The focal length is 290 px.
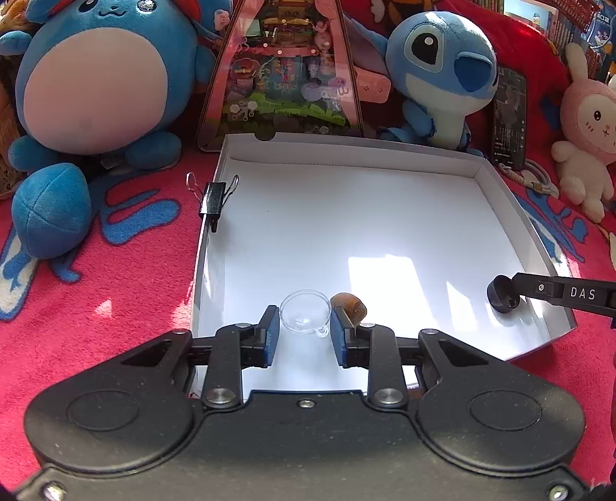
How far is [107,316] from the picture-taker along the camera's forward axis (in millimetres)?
160

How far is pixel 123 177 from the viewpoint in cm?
24.8

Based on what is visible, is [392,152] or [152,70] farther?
[392,152]

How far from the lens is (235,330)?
0.319 feet

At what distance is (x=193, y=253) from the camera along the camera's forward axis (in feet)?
0.667

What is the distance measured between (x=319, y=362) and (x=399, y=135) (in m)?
0.241

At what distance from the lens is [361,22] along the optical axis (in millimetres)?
272

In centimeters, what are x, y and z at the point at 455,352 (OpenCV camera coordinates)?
(5.0, 3.6, 8.2)

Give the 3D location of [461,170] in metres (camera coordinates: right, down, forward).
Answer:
(0.187, -0.087, 0.304)

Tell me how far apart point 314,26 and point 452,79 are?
0.144 meters

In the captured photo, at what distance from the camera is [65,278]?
169 millimetres

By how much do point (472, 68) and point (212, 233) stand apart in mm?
289

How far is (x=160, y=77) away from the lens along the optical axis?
197 mm

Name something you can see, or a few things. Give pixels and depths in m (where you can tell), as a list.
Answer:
- clear round plastic dish [305, 316]
- brown nut [349, 306]
- black binder clip [213, 200]: 0.192 m
- blue alien [439, 66]: 0.222 m
- pink triangular toy house [281, 69]: 0.241 m
- black cap [503, 295]: 0.202 m

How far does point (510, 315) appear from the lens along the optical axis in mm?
202

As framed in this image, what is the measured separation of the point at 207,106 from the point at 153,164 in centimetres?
8.0

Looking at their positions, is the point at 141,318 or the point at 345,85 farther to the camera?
the point at 345,85
